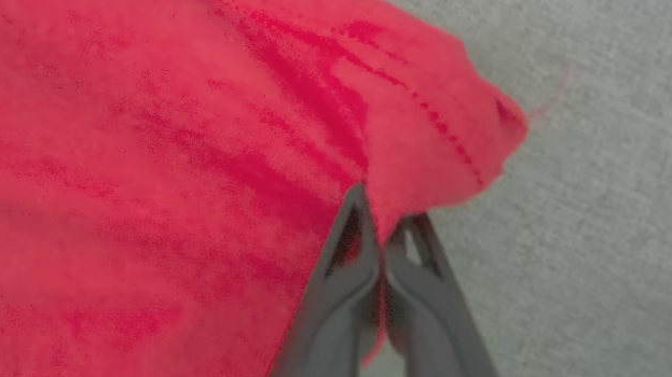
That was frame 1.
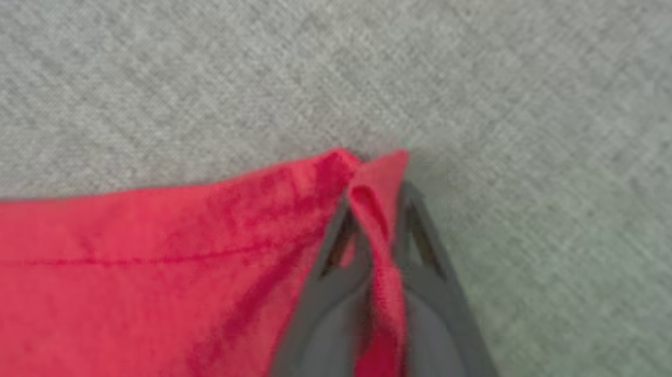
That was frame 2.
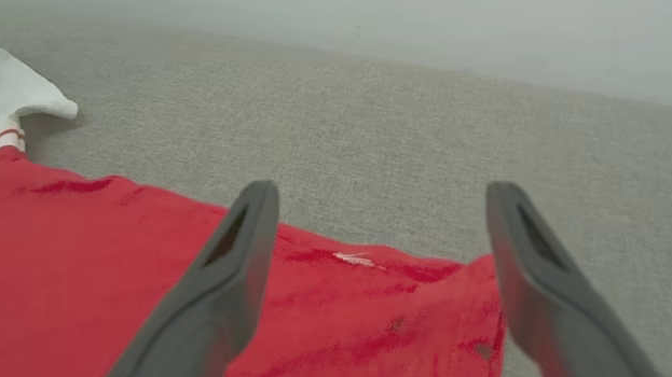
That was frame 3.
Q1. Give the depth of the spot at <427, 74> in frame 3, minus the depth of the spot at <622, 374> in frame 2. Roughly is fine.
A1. 33 cm

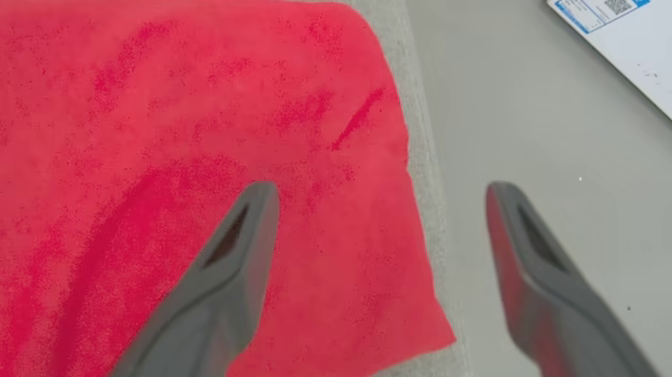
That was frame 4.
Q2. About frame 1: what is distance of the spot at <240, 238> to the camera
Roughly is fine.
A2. roughly 14 cm

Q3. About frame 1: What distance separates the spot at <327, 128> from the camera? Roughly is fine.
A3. roughly 14 cm

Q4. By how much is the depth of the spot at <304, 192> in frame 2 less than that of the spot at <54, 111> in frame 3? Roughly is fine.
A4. 26 cm

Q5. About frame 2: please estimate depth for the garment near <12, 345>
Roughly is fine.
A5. roughly 10 cm

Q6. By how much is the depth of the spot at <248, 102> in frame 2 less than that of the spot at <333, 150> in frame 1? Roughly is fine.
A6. 4 cm

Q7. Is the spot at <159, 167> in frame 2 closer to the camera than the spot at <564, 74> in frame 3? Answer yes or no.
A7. yes

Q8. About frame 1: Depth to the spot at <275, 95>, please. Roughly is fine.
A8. roughly 14 cm

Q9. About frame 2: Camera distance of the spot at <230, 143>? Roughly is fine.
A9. roughly 10 cm

